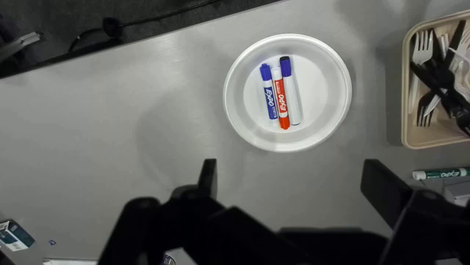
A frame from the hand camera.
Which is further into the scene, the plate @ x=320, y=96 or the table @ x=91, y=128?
The table
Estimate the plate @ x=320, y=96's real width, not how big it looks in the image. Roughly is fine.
~0.22 metres
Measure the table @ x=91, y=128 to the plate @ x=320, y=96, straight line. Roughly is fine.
~0.47 metres
